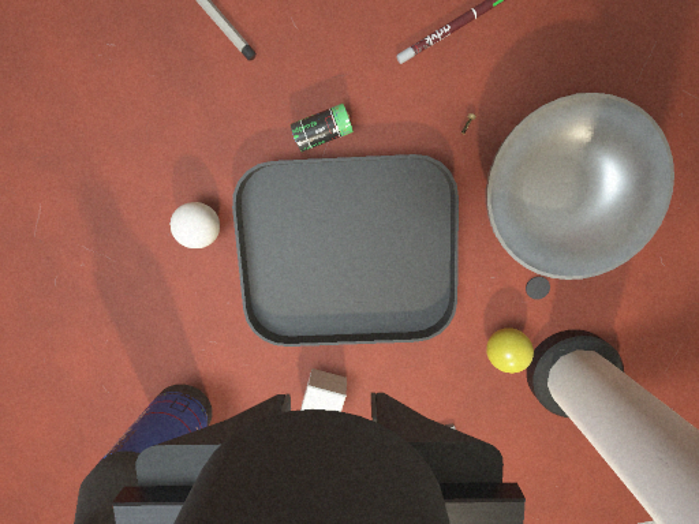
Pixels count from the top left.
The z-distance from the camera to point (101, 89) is 37.5 centimeters.
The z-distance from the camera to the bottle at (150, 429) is 36.2 centimeters.
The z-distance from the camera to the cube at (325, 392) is 39.6 centimeters.
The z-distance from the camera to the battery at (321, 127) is 35.5 centimeters.
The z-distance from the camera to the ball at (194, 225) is 35.9 centimeters.
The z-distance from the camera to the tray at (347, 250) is 40.1 centimeters.
